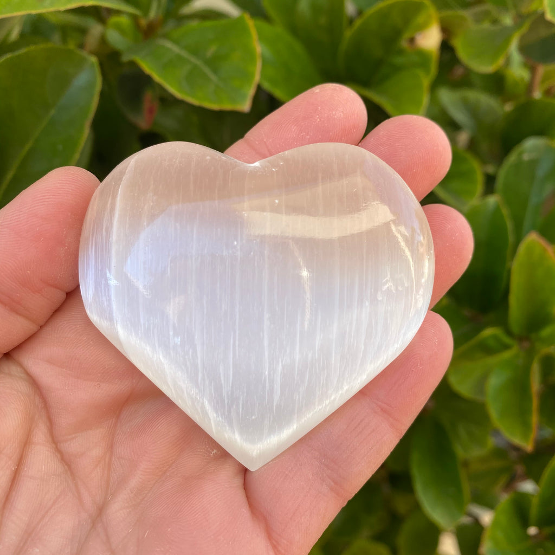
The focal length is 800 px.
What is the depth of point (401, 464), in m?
0.244
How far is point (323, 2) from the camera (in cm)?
21.7
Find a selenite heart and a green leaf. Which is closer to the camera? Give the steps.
Selenite heart: pixel (257, 281), depth ≈ 16.9 cm
Green leaf: pixel (205, 63), depth ≈ 19.1 cm
Depths: 16.9 < 19.1
Closer to the camera: selenite heart
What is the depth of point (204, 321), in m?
0.170
